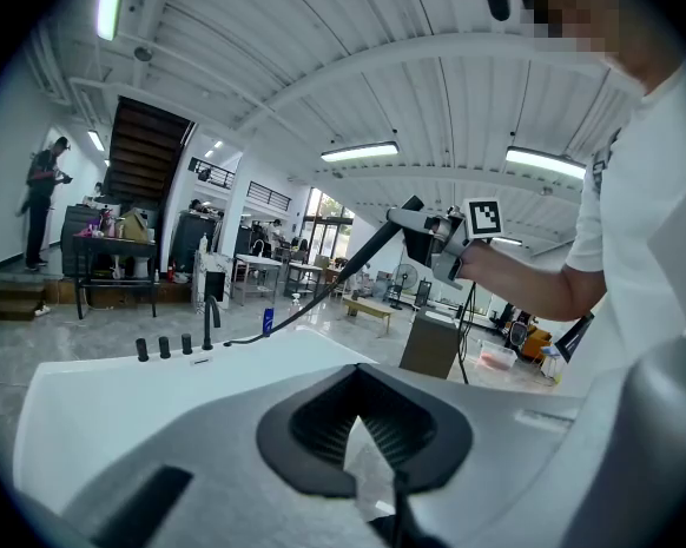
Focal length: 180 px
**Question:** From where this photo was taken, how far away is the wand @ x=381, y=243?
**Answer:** 31.1 cm.

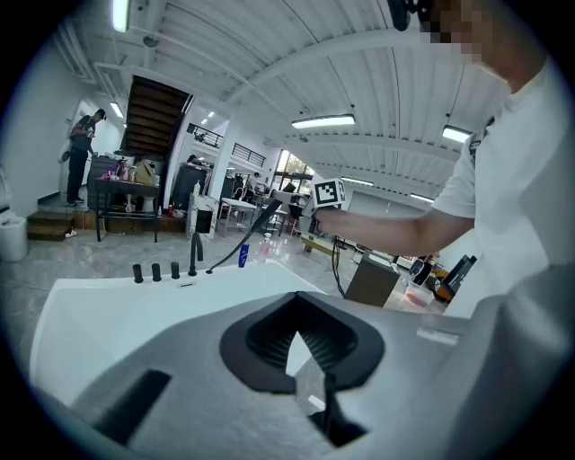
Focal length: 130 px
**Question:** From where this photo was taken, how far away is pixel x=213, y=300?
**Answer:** 60.4 cm.

